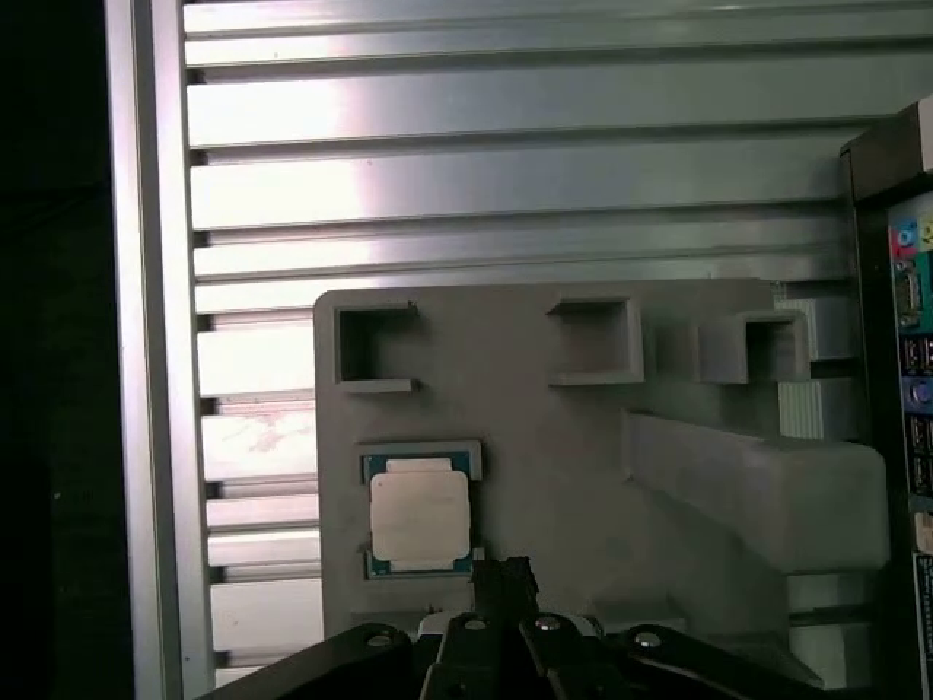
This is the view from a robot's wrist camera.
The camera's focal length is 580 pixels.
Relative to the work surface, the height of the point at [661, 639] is 6.4 in.
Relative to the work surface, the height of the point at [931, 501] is 0.9 in.
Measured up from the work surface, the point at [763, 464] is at 5.3 in.
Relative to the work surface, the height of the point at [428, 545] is 0.6 in.
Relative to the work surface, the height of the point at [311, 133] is 0.0 in.
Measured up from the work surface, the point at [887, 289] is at 0.6 in.
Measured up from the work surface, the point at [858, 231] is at 0.6 in.
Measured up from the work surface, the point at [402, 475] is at 0.6 in.
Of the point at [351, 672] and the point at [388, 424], the point at [388, 424] is lower.
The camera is 10.7 in above the work surface.
